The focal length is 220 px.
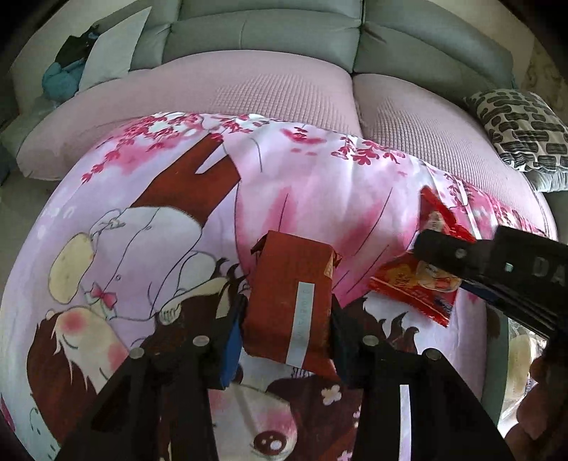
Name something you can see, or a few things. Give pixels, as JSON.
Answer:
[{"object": "black-and-white patterned pillow", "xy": [522, 128]}]

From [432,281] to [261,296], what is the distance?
0.104m

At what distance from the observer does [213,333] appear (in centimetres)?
7.8

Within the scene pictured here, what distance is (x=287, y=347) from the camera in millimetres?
89

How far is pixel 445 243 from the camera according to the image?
92 millimetres

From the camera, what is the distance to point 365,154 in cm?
22.0

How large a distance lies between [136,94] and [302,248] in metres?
0.554

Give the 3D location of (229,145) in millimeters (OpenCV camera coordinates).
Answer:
(-54, -86, 204)

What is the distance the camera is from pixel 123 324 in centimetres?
10.4

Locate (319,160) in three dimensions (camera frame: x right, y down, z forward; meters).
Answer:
(0.034, -0.068, 0.201)

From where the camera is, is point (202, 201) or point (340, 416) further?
point (202, 201)

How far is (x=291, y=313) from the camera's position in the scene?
0.094m

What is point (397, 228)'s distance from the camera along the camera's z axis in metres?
0.168

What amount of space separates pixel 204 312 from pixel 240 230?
0.196 ft

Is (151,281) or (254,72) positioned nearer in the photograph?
(151,281)

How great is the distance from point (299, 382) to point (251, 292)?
2.49 inches

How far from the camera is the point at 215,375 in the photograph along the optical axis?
0.198 ft

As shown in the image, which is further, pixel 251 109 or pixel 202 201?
pixel 251 109
